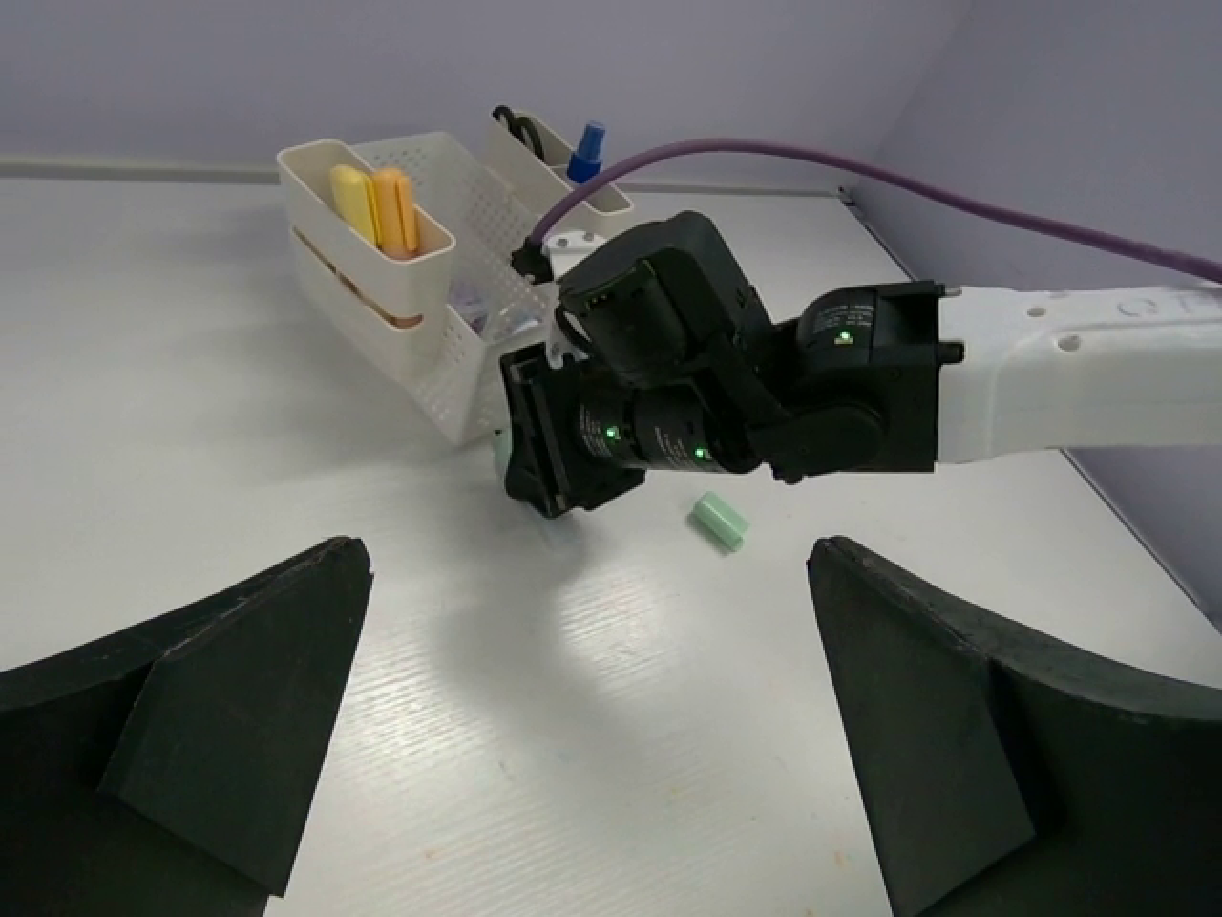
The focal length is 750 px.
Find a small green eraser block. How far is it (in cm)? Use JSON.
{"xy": [715, 514], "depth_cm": 54.0}
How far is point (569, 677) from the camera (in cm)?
44.4
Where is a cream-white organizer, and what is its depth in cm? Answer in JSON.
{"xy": [388, 304], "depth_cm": 42.7}
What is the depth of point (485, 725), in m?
0.410
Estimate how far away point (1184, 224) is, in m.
0.709
